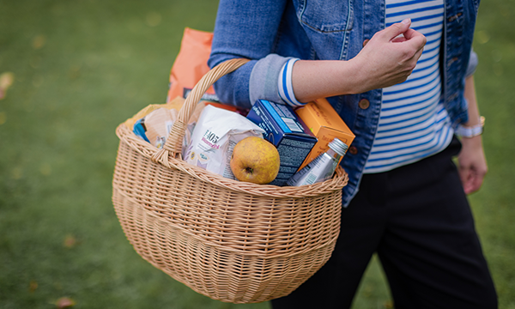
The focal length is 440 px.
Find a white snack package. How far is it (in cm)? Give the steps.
Pixel: (218, 139)
Endpoints: (195, 165), (240, 115)
Apparent size = √((240 - 195)² + (165 - 115)²) = 67 px
Real size ≈ 10.9 cm
Depth = focal length × real size / apparent size = 440 × 10.9 / 67 = 71.6 cm
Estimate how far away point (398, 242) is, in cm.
87.4
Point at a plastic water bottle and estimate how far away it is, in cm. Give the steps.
Pixel: (320, 166)
Endpoints: (293, 185), (348, 145)
Apparent size = √((348 - 293)² + (185 - 145)²) = 68 px
Real size ≈ 11.0 cm
Depth = focal length × real size / apparent size = 440 × 11.0 / 68 = 71.2 cm
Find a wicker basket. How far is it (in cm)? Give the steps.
Pixel: (221, 217)
Endpoints: (114, 171), (324, 262)
Apparent size = √((324 - 114)² + (262 - 171)²) = 229 px
Real size ≈ 35.9 cm
Depth = focal length × real size / apparent size = 440 × 35.9 / 229 = 69.0 cm
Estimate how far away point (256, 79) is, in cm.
70.2
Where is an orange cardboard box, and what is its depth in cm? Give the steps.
Pixel: (324, 126)
Endpoints: (316, 99), (340, 160)
Apparent size = √((340 - 316)² + (160 - 99)²) = 66 px
Real size ≈ 10.8 cm
Depth = focal length × real size / apparent size = 440 × 10.8 / 66 = 72.0 cm
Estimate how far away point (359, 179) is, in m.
0.80
